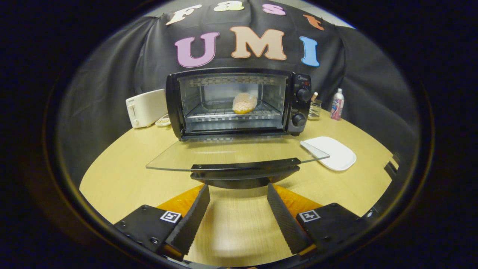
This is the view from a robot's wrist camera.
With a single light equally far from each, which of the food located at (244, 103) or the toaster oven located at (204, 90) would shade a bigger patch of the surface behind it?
The toaster oven.
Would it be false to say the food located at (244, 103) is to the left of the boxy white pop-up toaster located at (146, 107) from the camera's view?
Yes.
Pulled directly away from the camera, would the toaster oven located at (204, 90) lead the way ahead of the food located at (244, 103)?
Yes.
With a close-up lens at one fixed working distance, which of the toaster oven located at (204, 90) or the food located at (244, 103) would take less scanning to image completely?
The food.
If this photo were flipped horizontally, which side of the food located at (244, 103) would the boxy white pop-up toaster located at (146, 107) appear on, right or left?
Right.
